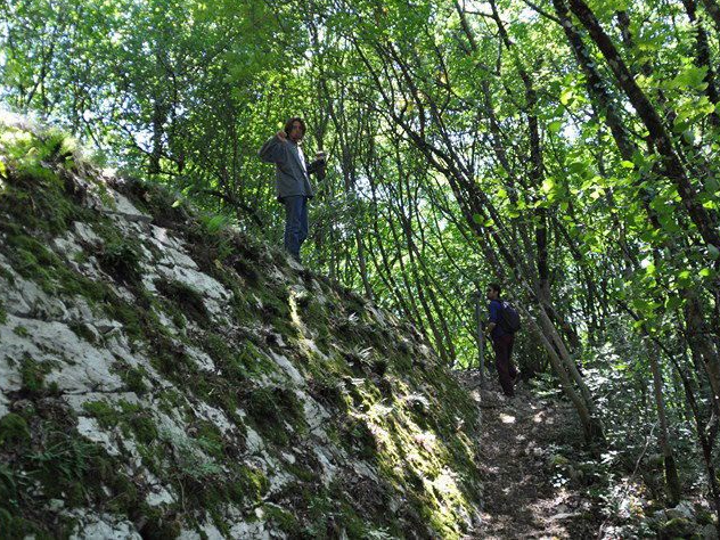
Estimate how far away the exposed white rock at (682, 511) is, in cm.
582.4
